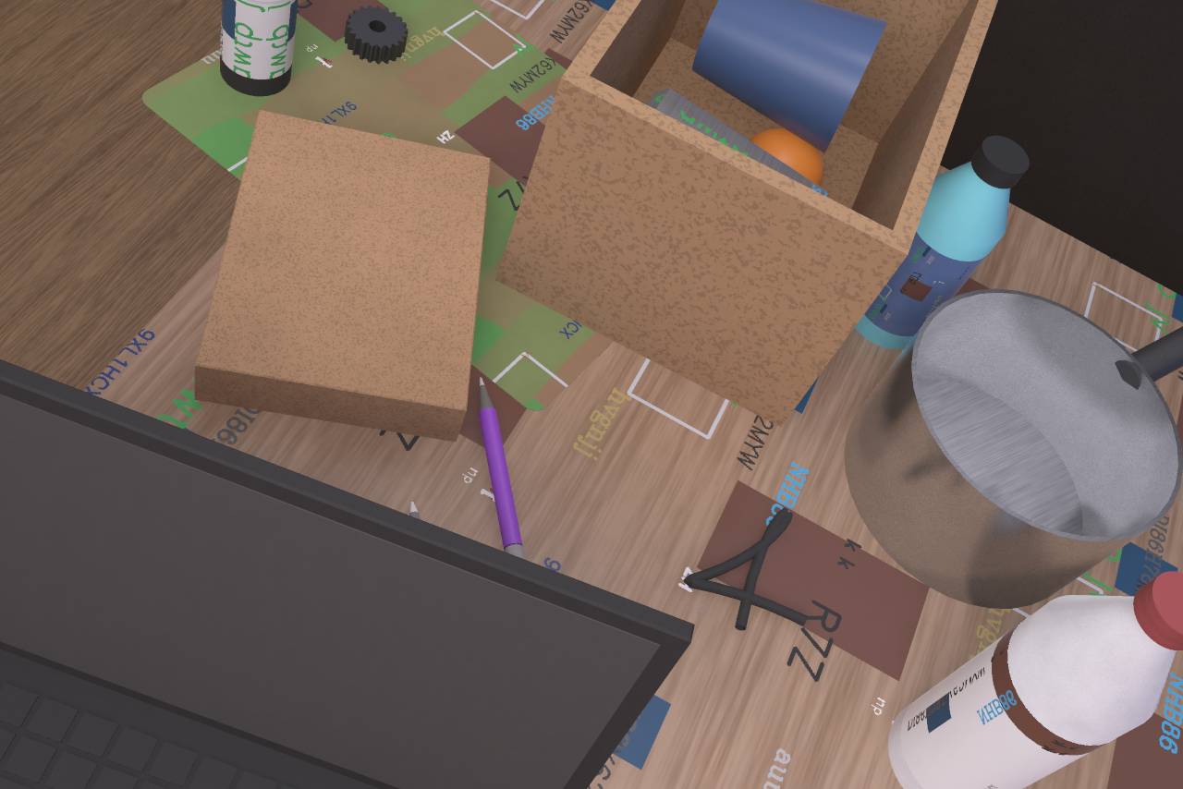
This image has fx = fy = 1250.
In this image, the depth of the bottle at (1043, 692) is roughly 55.6 centimetres.
The straight-line distance between the spot at (1175, 407) and the pen at (499, 476) is 49.9 centimetres.
The depth of the pot at (1021, 441) is 82.0 centimetres.
The distance from the camera to the spot at (796, 763) is 65.8 centimetres.
The distance between the lens and the spot at (88, 54) is 202.2 centimetres.
